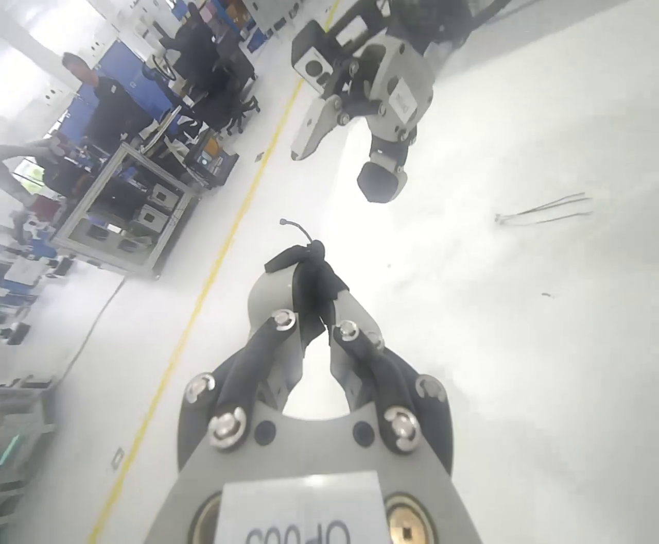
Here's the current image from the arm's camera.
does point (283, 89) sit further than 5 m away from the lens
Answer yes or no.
No
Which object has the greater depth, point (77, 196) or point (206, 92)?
point (206, 92)
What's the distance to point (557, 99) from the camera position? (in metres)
0.38
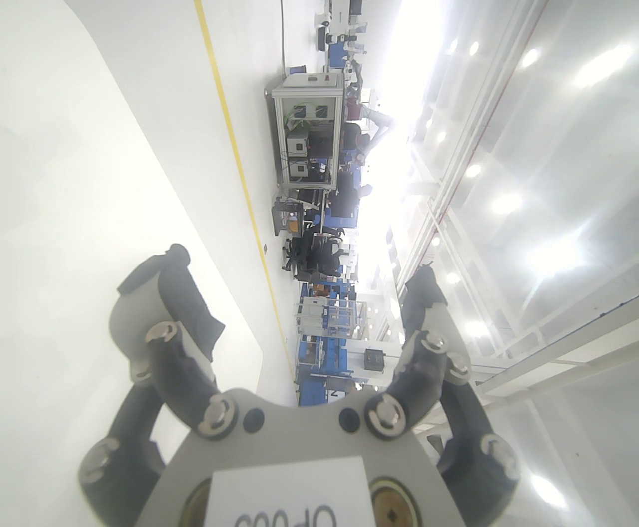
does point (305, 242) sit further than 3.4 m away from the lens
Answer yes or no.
Yes
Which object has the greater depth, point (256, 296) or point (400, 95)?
point (400, 95)
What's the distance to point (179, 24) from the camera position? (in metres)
1.27
